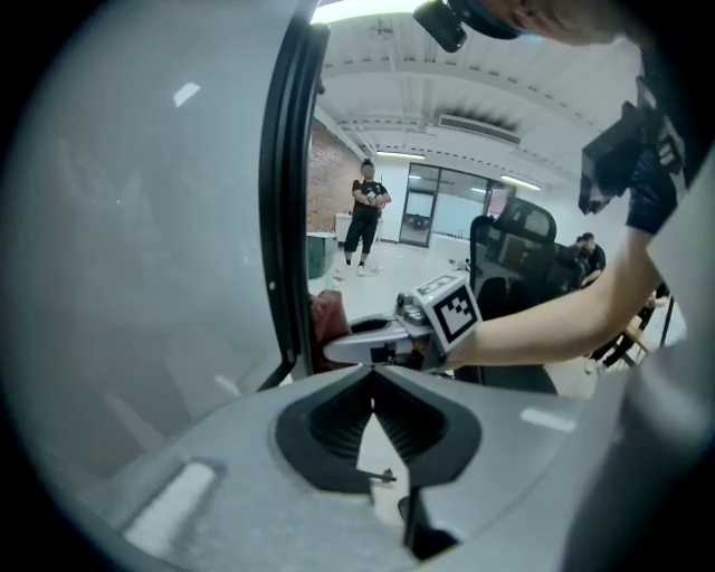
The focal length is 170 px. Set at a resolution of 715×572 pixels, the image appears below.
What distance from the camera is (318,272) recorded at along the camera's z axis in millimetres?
2203

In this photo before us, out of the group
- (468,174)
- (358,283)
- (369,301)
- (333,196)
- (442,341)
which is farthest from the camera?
(468,174)

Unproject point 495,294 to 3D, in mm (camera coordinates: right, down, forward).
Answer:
(534, 34, 614)

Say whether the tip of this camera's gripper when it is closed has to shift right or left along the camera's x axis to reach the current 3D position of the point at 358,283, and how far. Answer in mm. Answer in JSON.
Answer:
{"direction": "left", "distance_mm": 137}

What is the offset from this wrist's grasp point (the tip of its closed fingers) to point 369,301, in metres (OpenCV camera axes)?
(0.006, 0.109, 1.729)

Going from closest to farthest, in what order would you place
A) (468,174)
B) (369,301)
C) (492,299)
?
1. (492,299)
2. (369,301)
3. (468,174)

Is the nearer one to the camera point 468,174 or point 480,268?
point 480,268

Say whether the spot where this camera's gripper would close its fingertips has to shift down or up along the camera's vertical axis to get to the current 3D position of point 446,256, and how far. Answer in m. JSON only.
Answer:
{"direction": "up", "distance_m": 0.872}

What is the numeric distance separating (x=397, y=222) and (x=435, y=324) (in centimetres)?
519.9

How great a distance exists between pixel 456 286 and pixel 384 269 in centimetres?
267.6

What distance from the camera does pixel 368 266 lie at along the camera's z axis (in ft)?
9.18

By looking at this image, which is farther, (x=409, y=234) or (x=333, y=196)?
(x=409, y=234)

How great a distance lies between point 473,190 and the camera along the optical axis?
4.11 meters

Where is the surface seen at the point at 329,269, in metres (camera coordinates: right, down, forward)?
(-0.587, -0.248, 2.508)

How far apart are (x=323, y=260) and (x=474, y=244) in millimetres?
1833

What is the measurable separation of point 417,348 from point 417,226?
5.29 m

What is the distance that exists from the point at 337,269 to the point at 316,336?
95.38 inches

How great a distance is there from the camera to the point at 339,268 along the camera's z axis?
2581 millimetres

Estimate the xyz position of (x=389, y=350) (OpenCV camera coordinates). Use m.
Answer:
(0.023, 0.068, 0.172)

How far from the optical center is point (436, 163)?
12.910ft

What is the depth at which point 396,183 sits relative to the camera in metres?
4.37

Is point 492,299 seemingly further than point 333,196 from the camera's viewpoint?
No

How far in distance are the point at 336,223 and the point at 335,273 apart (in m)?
1.71

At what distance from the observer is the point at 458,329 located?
0.17 metres

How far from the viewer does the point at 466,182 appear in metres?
4.04

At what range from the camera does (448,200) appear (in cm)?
438.5

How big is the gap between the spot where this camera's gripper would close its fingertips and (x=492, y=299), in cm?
72.5
